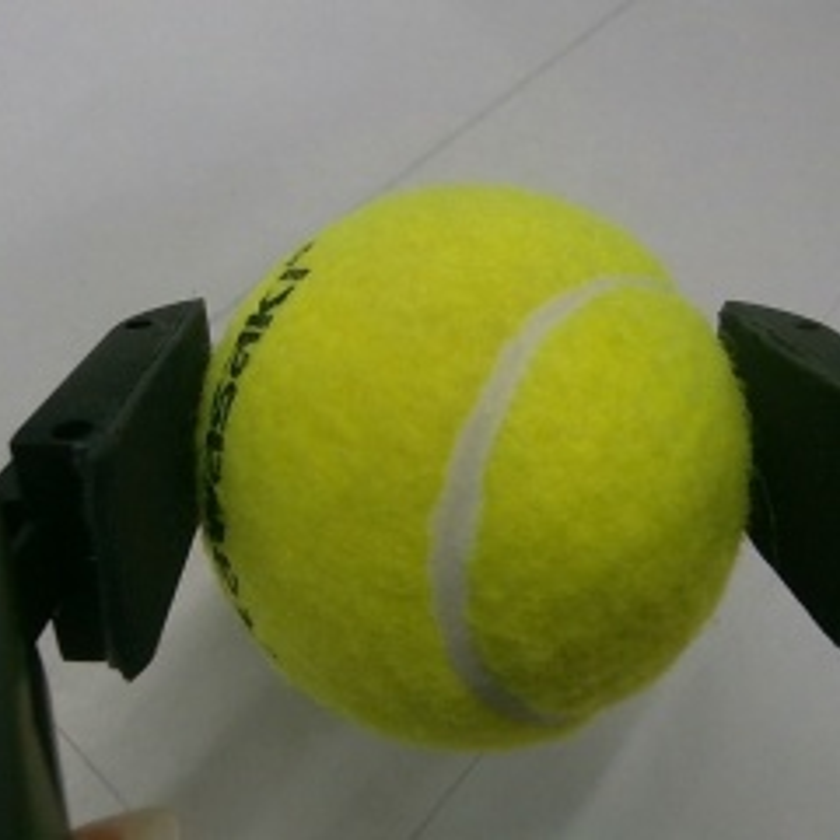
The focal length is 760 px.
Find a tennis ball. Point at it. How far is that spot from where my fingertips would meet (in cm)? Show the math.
Where the fingertips would meet: pixel (446, 387), depth ~ 10.8 cm
Tennis ball: pixel (470, 439), depth ~ 6.0 cm
Ahead = object depth - fingertip depth = 6.0 - 10.8 = -4.8 cm
Right of the fingertips ~ 0.0 cm
Down from the fingertips ~ 0.6 cm
Distance = sqrt(ahead**2 + right**2 + down**2) = sqrt((-4.8)**2 + 0.0**2 + 0.6**2) = 4.8 cm
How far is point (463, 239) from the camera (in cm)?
6.8
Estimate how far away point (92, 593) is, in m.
0.076
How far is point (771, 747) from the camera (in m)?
0.132
